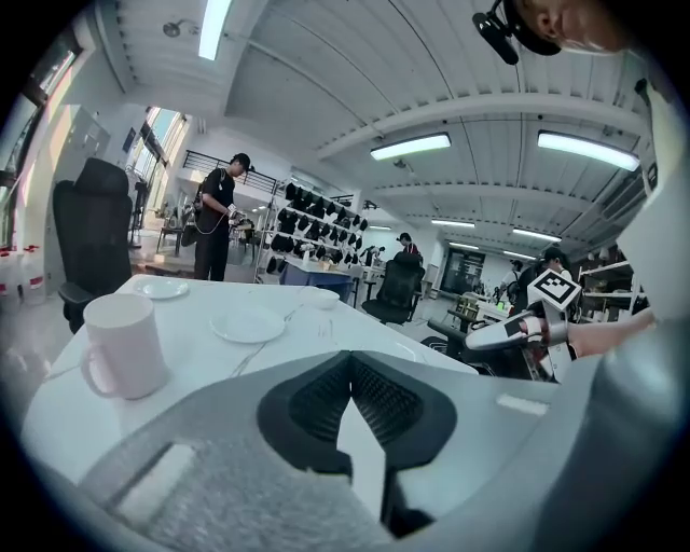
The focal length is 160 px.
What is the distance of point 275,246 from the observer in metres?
2.411

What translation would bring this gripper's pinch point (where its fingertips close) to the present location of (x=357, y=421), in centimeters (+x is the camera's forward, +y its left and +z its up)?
(5.0, -0.4, -13.3)

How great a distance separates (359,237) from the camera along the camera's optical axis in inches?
144.91

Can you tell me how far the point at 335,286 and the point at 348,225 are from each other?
1886mm

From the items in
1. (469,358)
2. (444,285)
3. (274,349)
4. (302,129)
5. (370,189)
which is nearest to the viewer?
(469,358)

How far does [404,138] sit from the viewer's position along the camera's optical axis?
2037 mm

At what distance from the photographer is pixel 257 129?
215.4cm

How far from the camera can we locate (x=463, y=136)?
156.4 cm

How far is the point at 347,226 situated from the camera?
142.18 inches

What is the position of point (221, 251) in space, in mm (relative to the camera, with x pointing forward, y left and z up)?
(1599, 1447, 223)

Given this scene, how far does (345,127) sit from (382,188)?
219.7 centimetres

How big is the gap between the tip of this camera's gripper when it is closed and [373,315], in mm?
1683

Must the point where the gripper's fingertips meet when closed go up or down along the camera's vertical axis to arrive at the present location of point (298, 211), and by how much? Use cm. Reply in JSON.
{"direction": "up", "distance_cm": 103.1}

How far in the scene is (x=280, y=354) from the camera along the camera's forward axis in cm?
25.3

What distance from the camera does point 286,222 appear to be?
8.111ft

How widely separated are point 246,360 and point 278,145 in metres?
3.631

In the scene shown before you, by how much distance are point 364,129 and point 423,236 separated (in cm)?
428.0

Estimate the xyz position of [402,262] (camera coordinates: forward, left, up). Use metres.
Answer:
(2.095, -0.727, 0.114)

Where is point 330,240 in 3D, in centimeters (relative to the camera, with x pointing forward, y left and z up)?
(326.1, 34.8, 61.3)

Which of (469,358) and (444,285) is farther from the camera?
(444,285)

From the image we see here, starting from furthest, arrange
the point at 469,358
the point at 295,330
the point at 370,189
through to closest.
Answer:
the point at 370,189
the point at 295,330
the point at 469,358

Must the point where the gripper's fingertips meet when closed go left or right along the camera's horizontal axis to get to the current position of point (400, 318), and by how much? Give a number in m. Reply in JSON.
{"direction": "right", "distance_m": 0.555}

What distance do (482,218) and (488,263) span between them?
201.5 cm

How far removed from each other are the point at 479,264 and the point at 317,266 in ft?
19.002

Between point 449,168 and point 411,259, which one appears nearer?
point 411,259

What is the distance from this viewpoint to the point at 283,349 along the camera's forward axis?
26.6cm

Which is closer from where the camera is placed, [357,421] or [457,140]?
[357,421]
